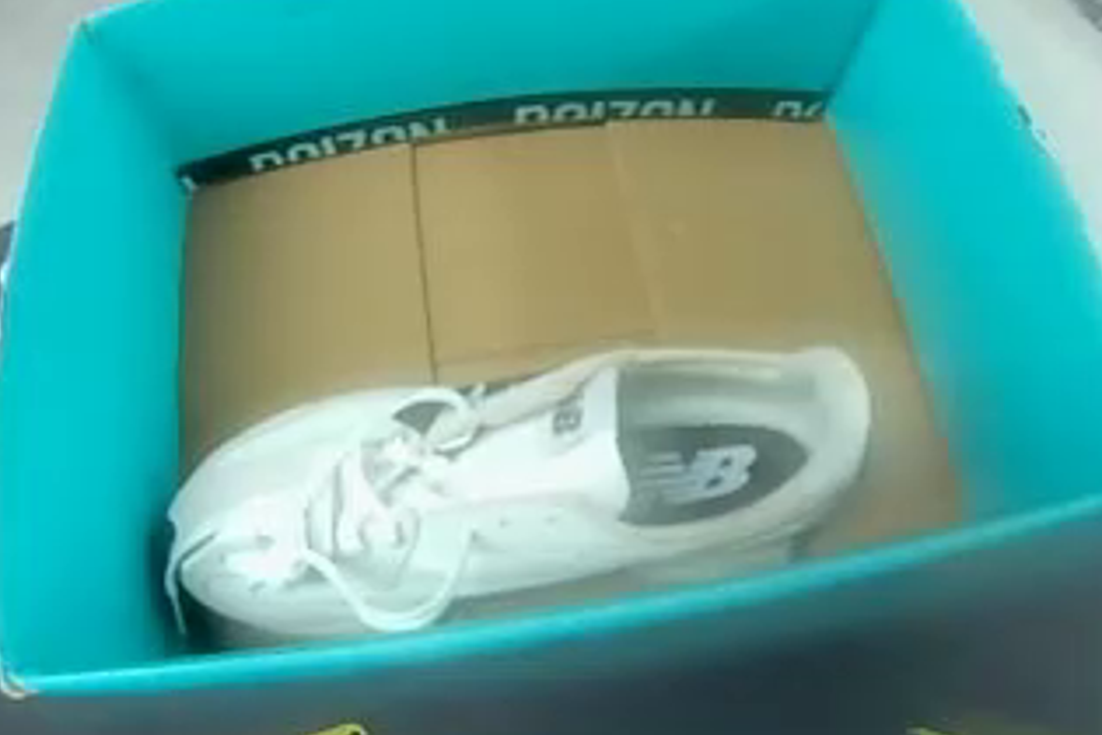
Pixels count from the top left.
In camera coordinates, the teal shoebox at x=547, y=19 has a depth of 31cm.
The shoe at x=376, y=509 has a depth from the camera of 25cm.
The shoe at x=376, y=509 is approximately 7cm in width.
